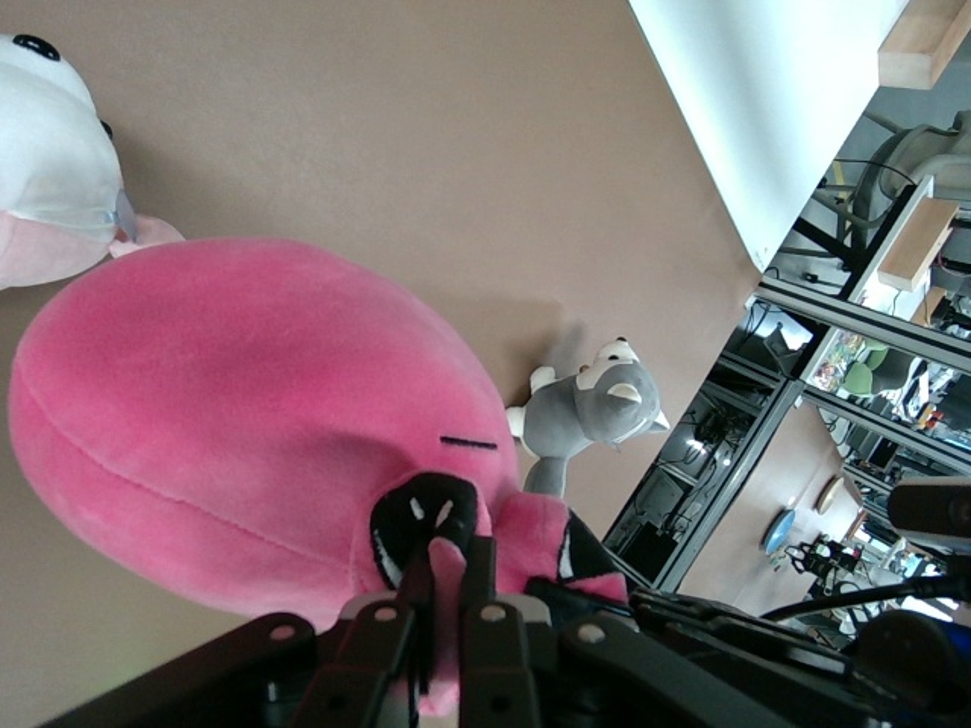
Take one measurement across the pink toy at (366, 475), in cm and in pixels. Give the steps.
Actual size: about 21.4 cm
Edges: (34, 321), (623, 594)
Size in the image = sqrt((623 - 34)^2 + (594 - 321)^2) = 649 px
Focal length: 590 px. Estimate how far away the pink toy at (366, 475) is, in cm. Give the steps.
Distance from the camera = focal length * actual size / size in the image = 590 * 21.4 / 649 = 19.5 cm
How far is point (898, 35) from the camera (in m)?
1.104
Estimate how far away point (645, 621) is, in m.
0.215
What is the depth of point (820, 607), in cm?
34.3
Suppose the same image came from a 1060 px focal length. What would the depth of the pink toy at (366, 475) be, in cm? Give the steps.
Distance from the camera = focal length * actual size / size in the image = 1060 * 21.4 / 649 = 35.0 cm
